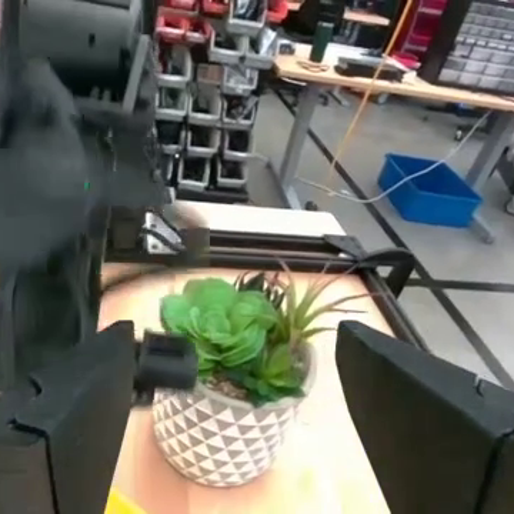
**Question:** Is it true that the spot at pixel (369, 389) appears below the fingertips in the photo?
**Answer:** Yes.

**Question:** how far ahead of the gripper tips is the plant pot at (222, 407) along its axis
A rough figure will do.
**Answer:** About 7 in, forward only.

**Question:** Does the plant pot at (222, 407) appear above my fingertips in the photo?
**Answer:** No.

